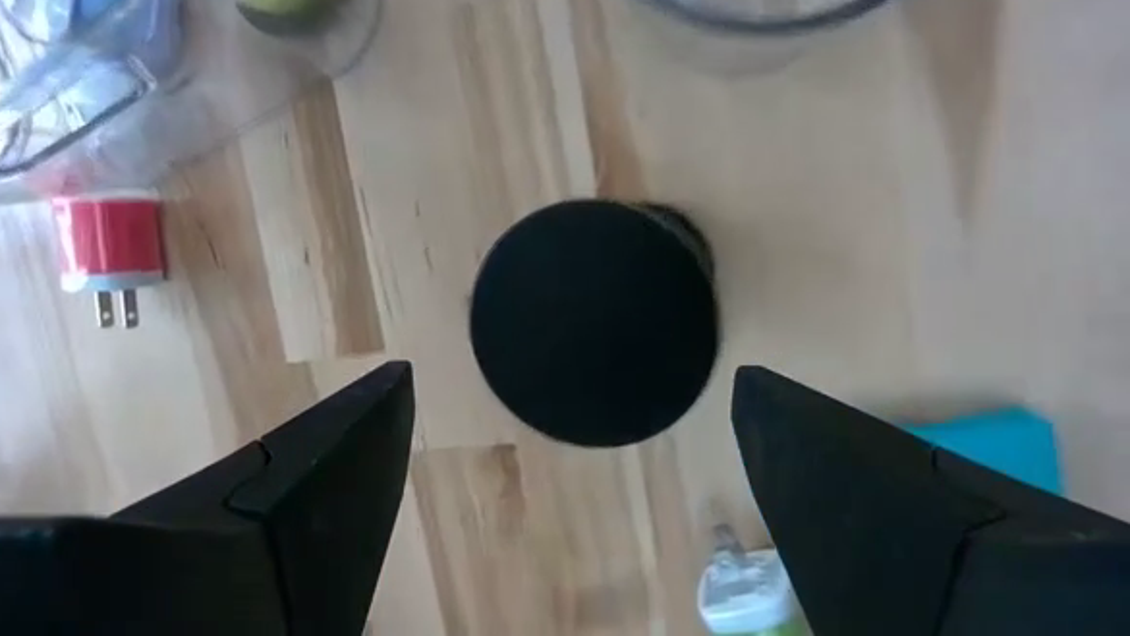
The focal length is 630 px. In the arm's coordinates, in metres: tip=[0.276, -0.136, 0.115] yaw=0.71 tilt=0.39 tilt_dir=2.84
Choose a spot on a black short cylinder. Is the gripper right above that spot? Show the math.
Black short cylinder: pixel (592, 323)
Spot straight below the gripper: (577, 396)
Error right in the picture ≈ 0.003 m
Error up in the picture ≈ 0.014 m
Picture right, in the arm's axes = (cos(yaw), sin(yaw)) = (cos(0.71), sin(0.71)) = (0.758, 0.652)
Picture up, in the arm's axes = (-sin(yaw), cos(yaw)) = (-0.652, 0.758)
Move = error right × picture right + error up × picture up = 0.003 × (0.758, 0.652) + 0.014 × (-0.652, 0.758) = (-0.007, 0.013) m
Target = tip + move = (0.276, -0.136) + (-0.007, 0.013) = (0.269, -0.123) m
Distance to move = √((-0.007)² + 0.013²) = 0.015 m
Lined up (within 0.02 m)? 0.015 < 0.02, so yes
